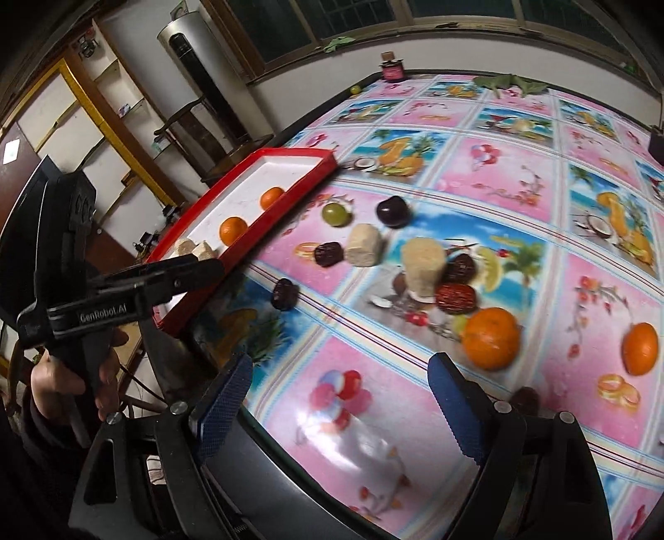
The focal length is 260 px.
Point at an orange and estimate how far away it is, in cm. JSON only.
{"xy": [492, 334], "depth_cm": 12.2}
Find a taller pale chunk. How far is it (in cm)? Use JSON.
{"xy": [423, 256], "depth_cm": 15.9}
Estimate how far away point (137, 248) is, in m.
1.550
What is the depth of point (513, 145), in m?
0.233
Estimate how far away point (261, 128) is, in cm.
175.7
